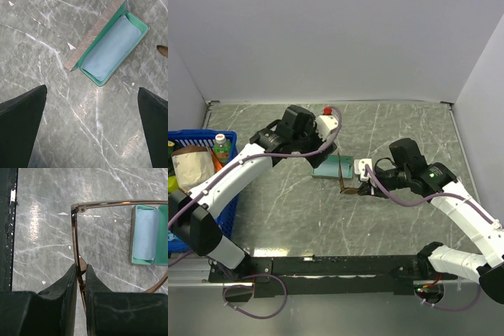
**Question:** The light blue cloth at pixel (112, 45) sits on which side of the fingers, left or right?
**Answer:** For alignment with the light blue cloth at pixel (112, 45), the direction of travel is right.

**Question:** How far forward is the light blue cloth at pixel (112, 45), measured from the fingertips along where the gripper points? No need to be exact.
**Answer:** Projected onto the approach axis, the distance from the fingertips to the light blue cloth at pixel (112, 45) comes to 18 cm.

